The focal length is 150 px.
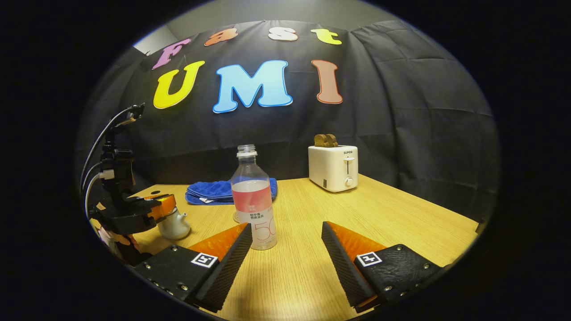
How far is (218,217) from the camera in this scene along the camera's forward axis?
0.307 m

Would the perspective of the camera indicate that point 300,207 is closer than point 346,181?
Yes

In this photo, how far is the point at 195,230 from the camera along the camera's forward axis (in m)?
0.241

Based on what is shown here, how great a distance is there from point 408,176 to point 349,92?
1.850ft

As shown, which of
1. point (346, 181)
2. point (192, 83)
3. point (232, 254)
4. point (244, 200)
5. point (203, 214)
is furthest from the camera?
point (192, 83)

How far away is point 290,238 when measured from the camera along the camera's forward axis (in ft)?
0.766

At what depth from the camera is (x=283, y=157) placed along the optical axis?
0.628m

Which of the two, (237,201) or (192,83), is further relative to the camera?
(192,83)

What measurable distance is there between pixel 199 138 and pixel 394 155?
928mm

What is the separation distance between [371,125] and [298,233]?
0.683m

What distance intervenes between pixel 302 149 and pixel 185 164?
0.559 m

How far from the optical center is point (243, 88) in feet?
1.801

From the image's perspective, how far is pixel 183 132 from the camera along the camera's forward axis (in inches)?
21.07

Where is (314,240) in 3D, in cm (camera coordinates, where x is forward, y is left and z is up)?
(22.1, -5.0, -15.5)

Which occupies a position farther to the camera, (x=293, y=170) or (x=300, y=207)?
(x=293, y=170)

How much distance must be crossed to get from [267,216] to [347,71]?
866 millimetres

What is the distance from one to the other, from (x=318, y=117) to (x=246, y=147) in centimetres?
51.8

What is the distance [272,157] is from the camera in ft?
2.037

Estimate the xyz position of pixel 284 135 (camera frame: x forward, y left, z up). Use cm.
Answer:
(61.1, 0.7, 13.9)

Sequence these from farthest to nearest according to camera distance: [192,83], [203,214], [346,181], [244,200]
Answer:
[192,83]
[346,181]
[203,214]
[244,200]

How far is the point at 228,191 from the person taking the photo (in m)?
0.423

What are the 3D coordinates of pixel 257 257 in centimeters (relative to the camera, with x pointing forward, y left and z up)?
(18.2, 4.6, -16.9)

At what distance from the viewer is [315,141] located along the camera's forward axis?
0.566 m
